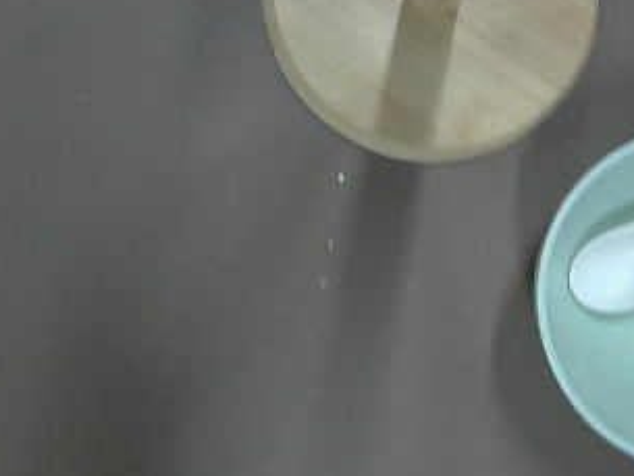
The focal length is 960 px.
point-to-point distance the surface at (x=285, y=113)–the surface at (x=148, y=323): 0.106 m.
depth reading for the surface at (x=285, y=113): 0.419 m.
the surface at (x=358, y=398) depth (from camera): 0.419 m.
the surface at (x=63, y=238) depth (from camera): 0.414 m.
viewer distance to the surface at (x=107, y=173): 0.415 m.
the surface at (x=148, y=323) z-depth: 0.415 m.
the surface at (x=30, y=119) distance to camera: 0.414 m.
the surface at (x=138, y=233) depth value: 0.415 m.
